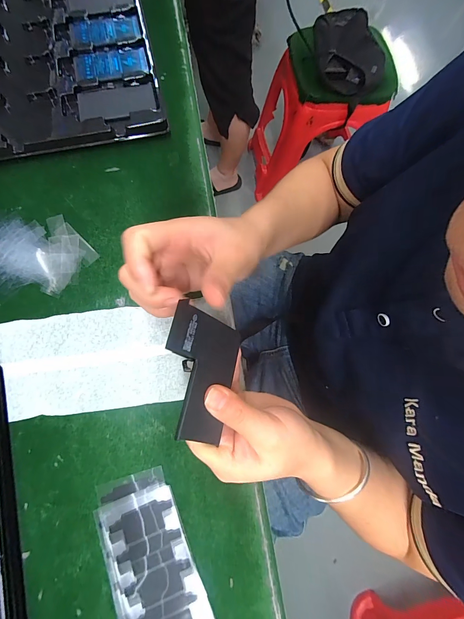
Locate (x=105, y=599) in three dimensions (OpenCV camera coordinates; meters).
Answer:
(-0.096, 0.216, 0.218)

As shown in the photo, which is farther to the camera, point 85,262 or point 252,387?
point 252,387

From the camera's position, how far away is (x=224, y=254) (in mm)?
187

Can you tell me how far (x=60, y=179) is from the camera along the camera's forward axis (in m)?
0.295

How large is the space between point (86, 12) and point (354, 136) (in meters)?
0.373

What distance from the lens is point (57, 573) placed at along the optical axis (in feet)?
0.717

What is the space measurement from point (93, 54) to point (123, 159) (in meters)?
0.148

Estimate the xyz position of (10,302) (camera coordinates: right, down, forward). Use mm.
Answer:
(-216, -8, 258)

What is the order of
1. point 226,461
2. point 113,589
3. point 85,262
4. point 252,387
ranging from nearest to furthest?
point 226,461 → point 113,589 → point 85,262 → point 252,387

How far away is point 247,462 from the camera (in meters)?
0.191

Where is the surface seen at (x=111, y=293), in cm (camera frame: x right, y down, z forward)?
(-12.1, -1.6, 27.3)

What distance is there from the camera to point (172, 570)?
0.746 feet

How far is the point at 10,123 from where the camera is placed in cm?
30.2

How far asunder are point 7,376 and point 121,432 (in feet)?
0.386

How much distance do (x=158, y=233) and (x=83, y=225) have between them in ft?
0.526

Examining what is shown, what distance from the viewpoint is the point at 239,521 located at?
0.242m

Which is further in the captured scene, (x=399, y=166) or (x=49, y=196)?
(x=49, y=196)

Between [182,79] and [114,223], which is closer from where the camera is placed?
[114,223]

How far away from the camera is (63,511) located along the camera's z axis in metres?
0.227

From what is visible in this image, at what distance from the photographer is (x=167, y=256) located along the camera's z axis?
19.5 cm

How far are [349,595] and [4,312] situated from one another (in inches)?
65.14

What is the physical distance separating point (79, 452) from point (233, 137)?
92.2 cm

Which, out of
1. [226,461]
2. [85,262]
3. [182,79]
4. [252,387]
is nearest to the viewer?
[226,461]
